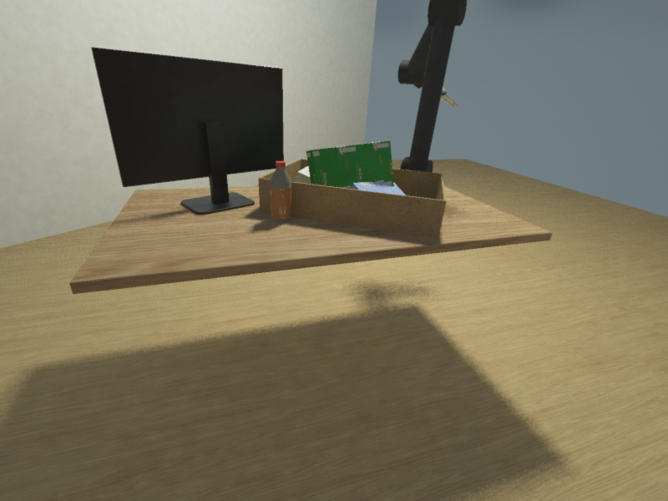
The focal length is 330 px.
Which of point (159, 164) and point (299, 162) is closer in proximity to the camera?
point (159, 164)

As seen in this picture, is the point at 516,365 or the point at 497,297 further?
the point at 497,297

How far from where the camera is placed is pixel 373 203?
102.2 cm

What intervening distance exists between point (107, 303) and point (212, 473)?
47.18 inches

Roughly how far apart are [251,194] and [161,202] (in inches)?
12.94

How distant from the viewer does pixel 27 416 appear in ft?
3.82

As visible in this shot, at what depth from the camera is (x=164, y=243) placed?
88.3cm

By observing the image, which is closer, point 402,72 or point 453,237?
point 453,237

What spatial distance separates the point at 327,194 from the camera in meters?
1.05

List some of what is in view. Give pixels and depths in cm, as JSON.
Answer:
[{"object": "box", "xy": [351, 164], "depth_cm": 113.5}, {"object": "monitor", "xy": [191, 120], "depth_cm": 103.9}, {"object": "bottle", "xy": [280, 194], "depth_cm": 102.1}]

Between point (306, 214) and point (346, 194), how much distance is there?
0.16m

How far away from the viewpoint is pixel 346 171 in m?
1.13

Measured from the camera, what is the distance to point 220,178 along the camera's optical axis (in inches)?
45.00

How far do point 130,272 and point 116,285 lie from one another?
0.04m

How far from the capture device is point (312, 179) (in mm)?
1124

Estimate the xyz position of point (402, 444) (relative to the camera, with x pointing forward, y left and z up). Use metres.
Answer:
(1.142, -0.239, -0.673)

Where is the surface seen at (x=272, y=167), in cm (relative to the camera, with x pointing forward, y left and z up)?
(130.1, 24.2, 32.8)

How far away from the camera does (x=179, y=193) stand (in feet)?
4.25
